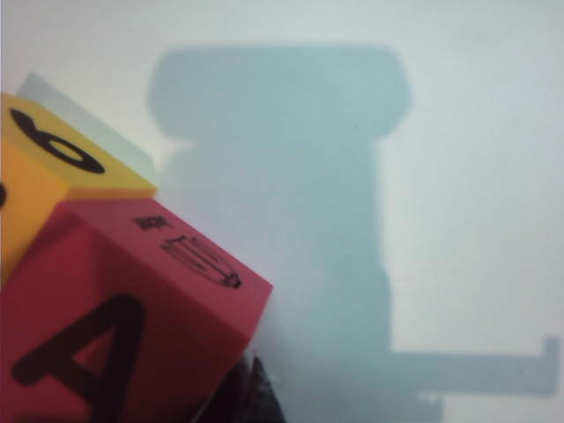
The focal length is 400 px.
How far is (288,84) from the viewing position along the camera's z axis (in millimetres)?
130

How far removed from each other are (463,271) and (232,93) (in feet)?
0.31

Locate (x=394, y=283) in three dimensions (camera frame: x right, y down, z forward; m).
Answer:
(0.035, 0.024, 0.131)

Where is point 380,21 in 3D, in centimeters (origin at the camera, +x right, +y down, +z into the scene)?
(3.0, -6.0, 12.8)

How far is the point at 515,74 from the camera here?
12.6 centimetres

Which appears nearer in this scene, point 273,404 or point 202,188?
point 273,404

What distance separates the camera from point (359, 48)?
12.9 cm

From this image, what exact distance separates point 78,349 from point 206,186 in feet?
0.21

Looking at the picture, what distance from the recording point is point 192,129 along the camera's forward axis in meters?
0.13

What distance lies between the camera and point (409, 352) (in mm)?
132

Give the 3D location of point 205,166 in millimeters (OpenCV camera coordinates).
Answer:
(-27, -15, 133)

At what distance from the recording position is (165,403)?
81mm

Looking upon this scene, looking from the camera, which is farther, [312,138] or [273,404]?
[312,138]

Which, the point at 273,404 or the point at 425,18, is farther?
the point at 425,18

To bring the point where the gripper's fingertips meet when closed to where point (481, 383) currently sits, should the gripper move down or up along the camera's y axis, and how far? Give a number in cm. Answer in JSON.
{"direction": "down", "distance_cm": 1.9}

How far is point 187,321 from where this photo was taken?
0.271ft

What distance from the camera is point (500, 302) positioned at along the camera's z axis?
130 mm

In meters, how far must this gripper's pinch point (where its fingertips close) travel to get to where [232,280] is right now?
0.02

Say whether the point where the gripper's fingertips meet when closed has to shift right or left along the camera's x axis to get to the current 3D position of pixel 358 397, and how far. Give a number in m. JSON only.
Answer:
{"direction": "right", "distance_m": 0.032}

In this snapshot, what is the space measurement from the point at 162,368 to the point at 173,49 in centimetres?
9.9

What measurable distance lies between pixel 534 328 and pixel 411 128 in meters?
0.07

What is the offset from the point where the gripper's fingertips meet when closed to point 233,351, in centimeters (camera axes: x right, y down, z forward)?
(-0.2, -0.8, -1.3)

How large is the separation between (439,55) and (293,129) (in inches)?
2.02

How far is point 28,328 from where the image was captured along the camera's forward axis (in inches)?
3.24

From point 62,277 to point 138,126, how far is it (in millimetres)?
65
